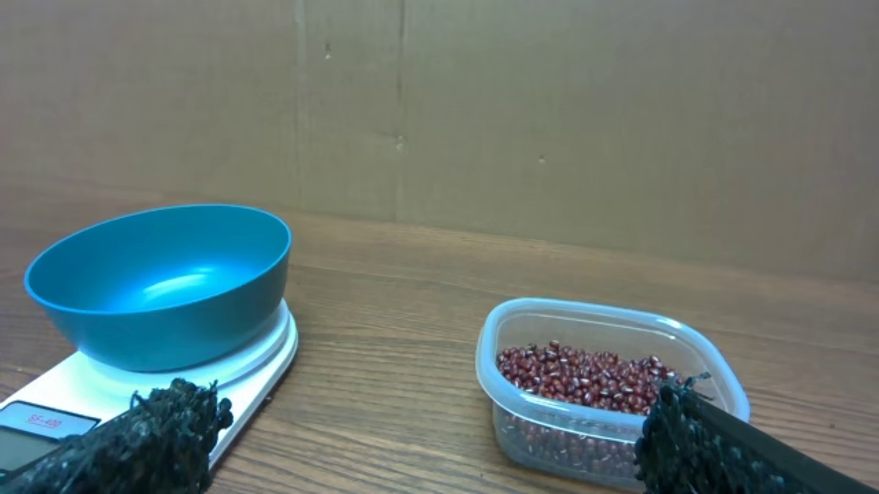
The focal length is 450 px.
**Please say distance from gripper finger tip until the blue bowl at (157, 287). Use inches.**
It's 14.4 inches.

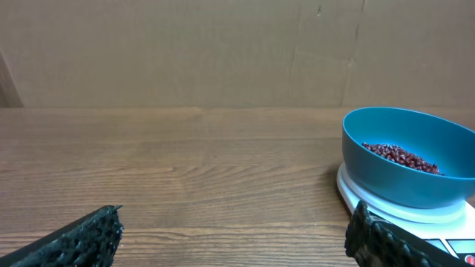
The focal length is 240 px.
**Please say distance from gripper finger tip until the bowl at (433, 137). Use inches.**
It's 14.8 inches.

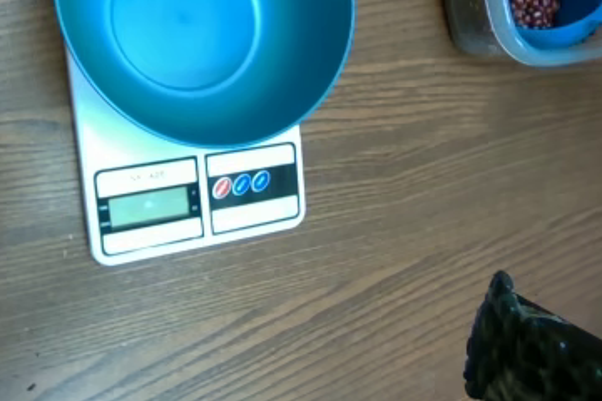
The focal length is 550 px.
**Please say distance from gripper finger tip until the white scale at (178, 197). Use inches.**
It's 10.3 inches.

